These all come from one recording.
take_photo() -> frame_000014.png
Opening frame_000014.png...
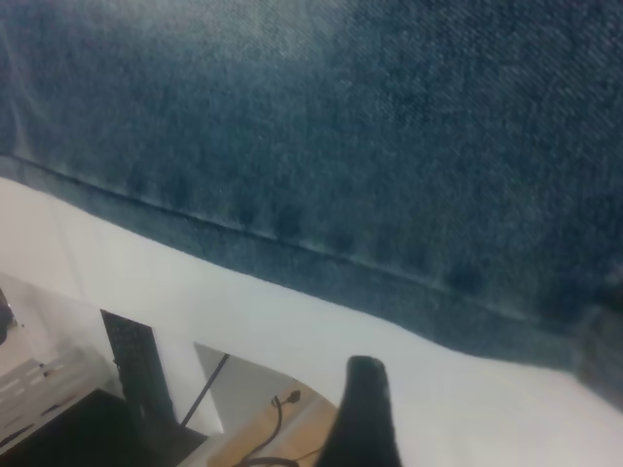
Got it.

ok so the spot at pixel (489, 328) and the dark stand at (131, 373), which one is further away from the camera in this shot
The dark stand at (131, 373)

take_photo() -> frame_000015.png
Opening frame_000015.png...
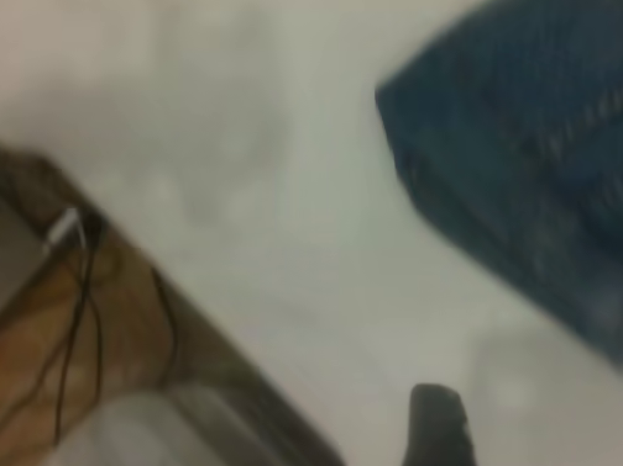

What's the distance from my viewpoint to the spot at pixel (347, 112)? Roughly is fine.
21 in

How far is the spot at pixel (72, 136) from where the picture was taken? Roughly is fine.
23 in

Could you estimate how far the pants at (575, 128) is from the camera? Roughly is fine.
19 in

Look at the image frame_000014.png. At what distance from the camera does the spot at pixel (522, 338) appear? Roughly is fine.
6 in

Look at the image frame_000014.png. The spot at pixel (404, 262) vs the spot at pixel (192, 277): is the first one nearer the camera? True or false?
True

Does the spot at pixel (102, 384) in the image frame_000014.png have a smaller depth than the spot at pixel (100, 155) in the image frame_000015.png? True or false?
False

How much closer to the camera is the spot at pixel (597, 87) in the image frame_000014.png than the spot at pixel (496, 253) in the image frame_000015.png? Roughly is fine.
15 in

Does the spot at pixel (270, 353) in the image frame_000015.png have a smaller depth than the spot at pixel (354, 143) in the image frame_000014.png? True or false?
False

